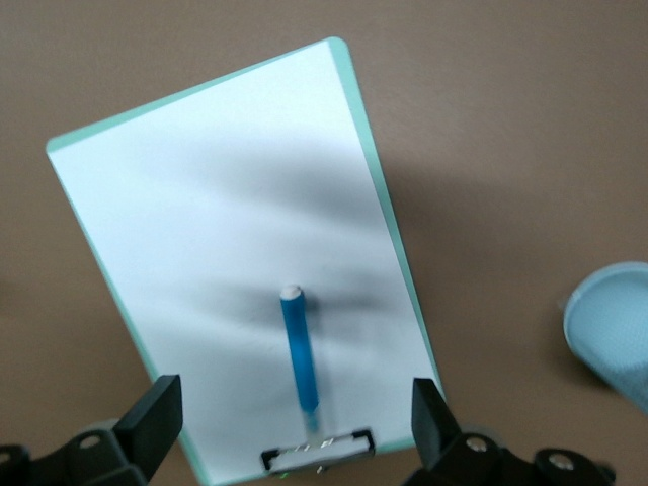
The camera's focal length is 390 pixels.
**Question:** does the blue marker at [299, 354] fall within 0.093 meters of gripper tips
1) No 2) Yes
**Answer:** 1

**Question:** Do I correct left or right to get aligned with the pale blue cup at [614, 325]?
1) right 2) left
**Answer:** 1

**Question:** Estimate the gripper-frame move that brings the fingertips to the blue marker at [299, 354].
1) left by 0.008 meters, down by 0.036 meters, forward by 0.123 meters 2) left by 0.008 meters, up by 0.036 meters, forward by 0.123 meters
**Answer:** 1

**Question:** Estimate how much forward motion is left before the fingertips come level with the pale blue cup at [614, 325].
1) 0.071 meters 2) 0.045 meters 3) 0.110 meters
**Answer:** 1

